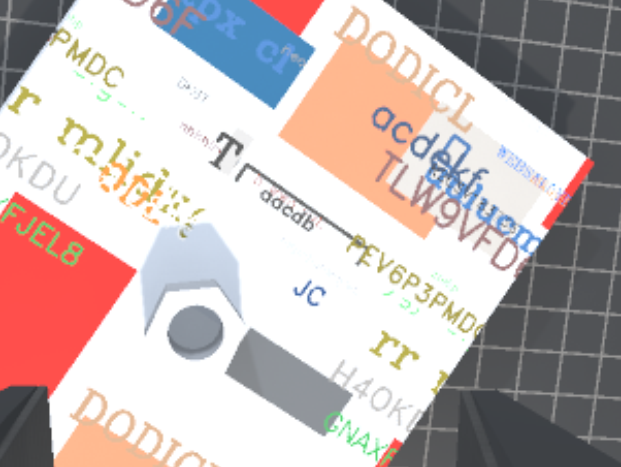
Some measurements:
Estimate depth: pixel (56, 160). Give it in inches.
Approximately 10.1 in.
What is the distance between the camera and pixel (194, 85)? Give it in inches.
Depth: 10.2 in.
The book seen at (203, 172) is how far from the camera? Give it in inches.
Estimated at 10.4 in.
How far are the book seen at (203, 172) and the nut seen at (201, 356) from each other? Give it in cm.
Somewhere around 5.5 cm.
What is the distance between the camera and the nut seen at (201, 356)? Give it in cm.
26.1 cm from the camera.
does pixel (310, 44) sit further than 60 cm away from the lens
No.
